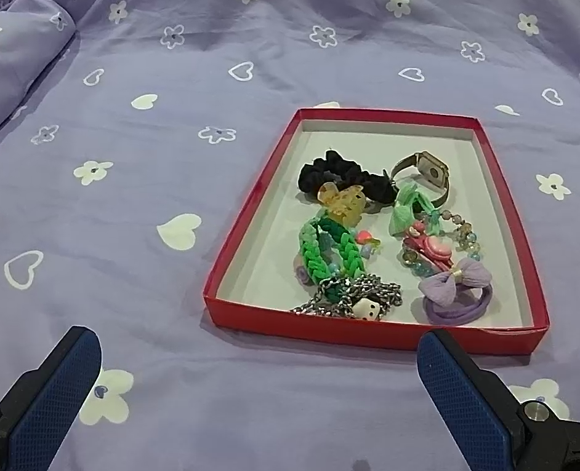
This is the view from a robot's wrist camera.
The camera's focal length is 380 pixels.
Q: If you measured straight from the surface at (385, 358) to the lilac duvet at (214, 2) with a ruler, what would you get? Give it in metres.
A: 0.552
Q: Between the surface at (257, 101) and the surface at (23, 442), what's closest to the camera?
A: surface at (23, 442)
Q: When you look at this picture and think about how far things are from the camera, which would you say is nearer, the lilac duvet at (214, 2) or the surface at (372, 110)?
A: surface at (372, 110)
